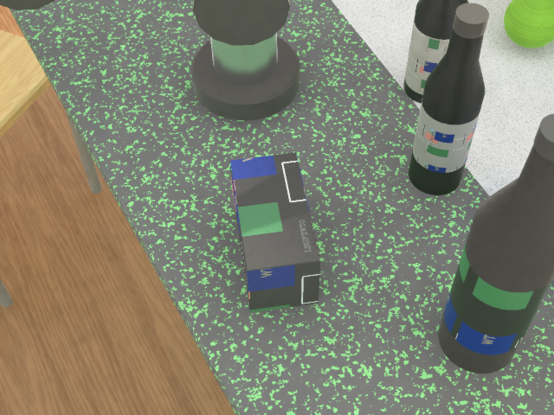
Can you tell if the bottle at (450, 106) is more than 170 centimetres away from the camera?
nope

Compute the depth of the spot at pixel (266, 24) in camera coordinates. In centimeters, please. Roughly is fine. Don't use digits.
eighty-four centimetres

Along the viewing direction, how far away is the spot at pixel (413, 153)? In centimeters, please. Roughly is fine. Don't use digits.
eighty-six centimetres

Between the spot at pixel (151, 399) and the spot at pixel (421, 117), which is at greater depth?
the spot at pixel (151, 399)

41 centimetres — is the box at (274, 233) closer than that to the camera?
nope

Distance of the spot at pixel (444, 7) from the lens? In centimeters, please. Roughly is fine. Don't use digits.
eighty-five centimetres

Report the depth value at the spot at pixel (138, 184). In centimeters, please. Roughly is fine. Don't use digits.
eighty-nine centimetres

